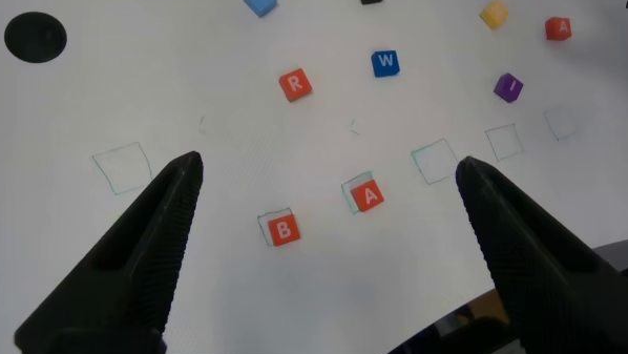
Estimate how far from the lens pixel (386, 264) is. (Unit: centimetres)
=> About 42.1 centimetres
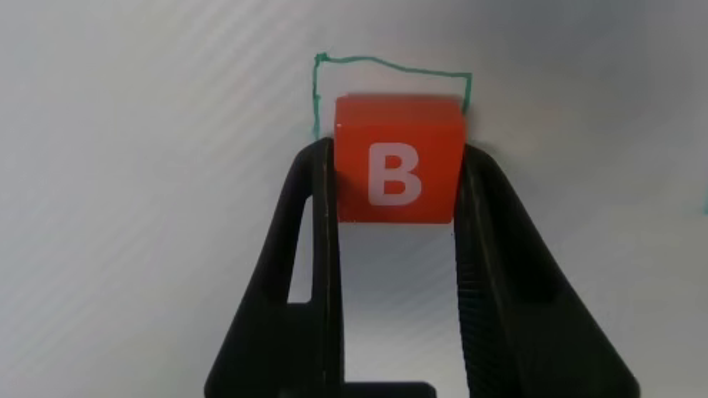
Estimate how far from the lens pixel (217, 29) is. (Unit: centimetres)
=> About 11.2 centimetres
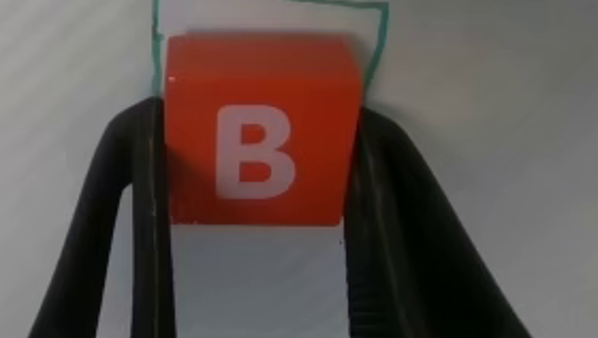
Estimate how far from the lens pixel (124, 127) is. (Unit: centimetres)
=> About 11.2 centimetres
